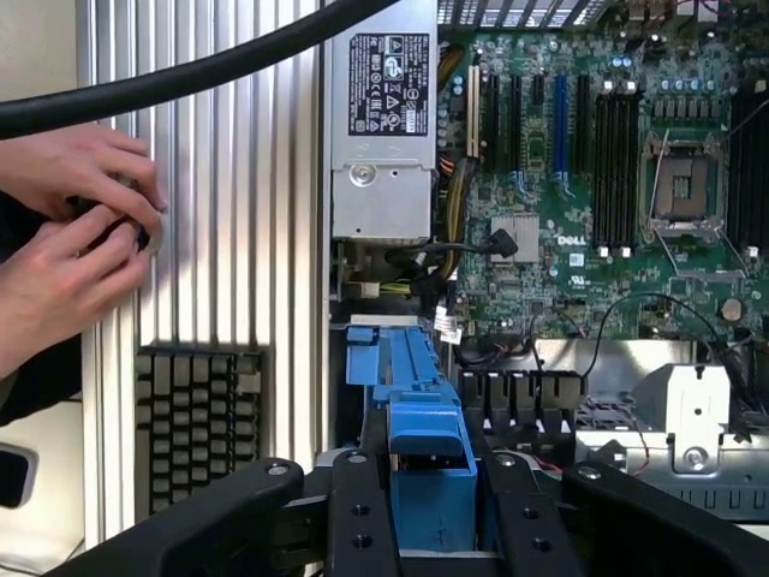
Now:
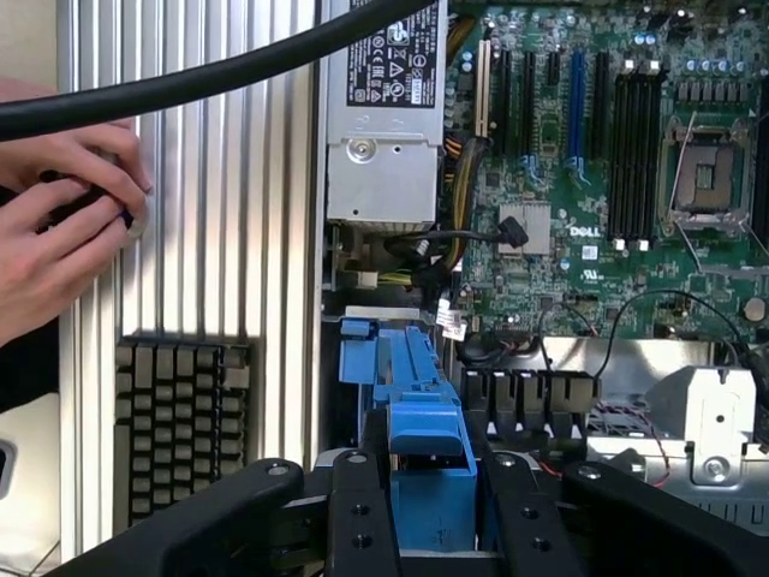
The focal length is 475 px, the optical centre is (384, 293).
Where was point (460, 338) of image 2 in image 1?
[457, 342]
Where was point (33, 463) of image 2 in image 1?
[53, 468]
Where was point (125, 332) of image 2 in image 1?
[143, 342]
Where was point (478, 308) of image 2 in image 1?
[474, 313]
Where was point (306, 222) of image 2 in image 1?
[314, 241]
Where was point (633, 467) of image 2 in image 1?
[615, 456]
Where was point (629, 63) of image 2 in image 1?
[607, 84]
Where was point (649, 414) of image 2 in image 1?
[635, 409]
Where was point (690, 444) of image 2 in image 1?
[671, 435]
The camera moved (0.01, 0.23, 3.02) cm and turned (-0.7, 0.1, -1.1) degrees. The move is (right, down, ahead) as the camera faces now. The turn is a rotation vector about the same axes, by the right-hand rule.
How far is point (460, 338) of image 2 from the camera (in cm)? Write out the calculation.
In image 1: (457, 342)
Lens distortion: small
Without the rotation = (457, 342) rotated by (0.7, -0.1, 1.1) degrees = (455, 338)
Shift in x = 455 - 460 = -5 px, too small to triangulate
Depth by eye ≈ 36.5 cm
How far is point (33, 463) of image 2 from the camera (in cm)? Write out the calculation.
In image 1: (53, 468)
Lens distortion: small
Without the rotation = (53, 468) rotated by (0.7, -0.1, 1.1) degrees = (50, 455)
Shift in x = 50 - 33 = 17 px
Pixels from centre = 50 - 384 = -334 px
Depth = (focal length × move right - pixels from centre × move ahead) / shift = (475 × 0.01 - (-334) × 3.02) / 17 = (4.75 - (-1008.68)) / 17 = 1013.43 / 17 = 59.6 cm
